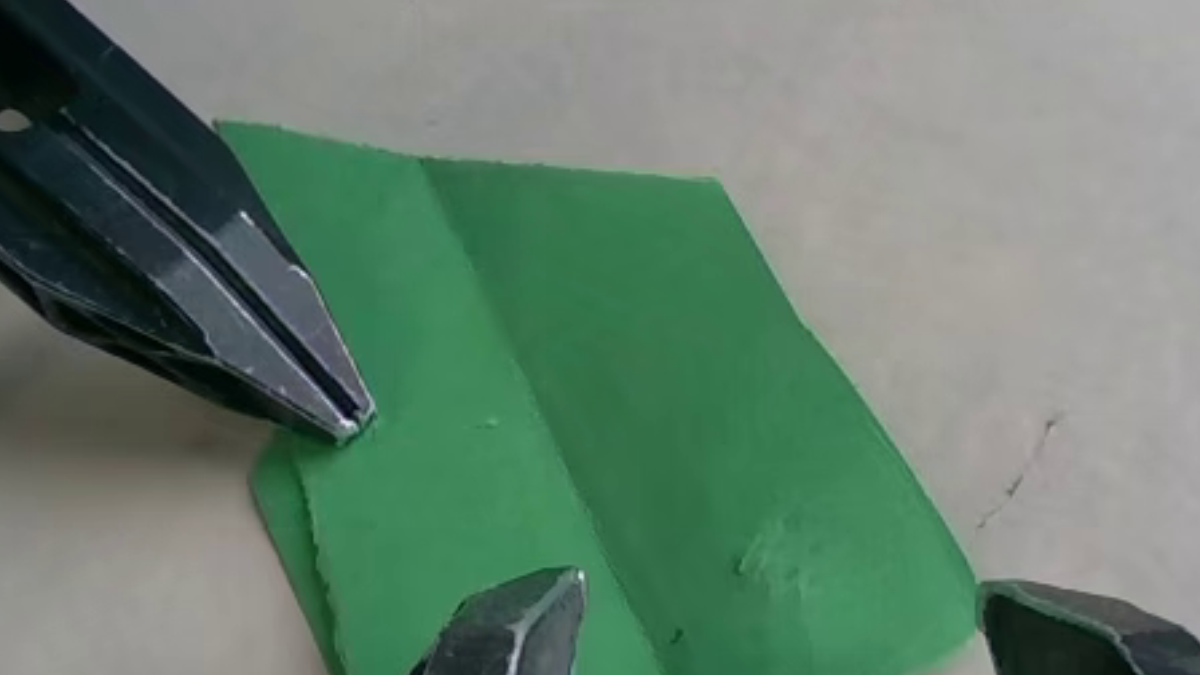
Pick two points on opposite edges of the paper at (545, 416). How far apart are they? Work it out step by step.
True span ≈ 7.9 cm
Opposite edges: (290, 572), (772, 278)
Span in pixels = √((772 - 290)² + (572 - 278)²) = 565 px
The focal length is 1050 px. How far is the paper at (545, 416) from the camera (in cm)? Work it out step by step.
Depth = focal length × true span / span in pixels = 1050 × 7.9 / 565 = 14.7 cm
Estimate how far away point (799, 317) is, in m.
0.151
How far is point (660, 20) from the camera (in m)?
0.188
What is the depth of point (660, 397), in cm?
14.7
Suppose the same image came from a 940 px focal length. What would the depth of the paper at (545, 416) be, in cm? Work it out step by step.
Depth = focal length × true span / span in pixels = 940 × 7.9 / 565 = 13.1 cm
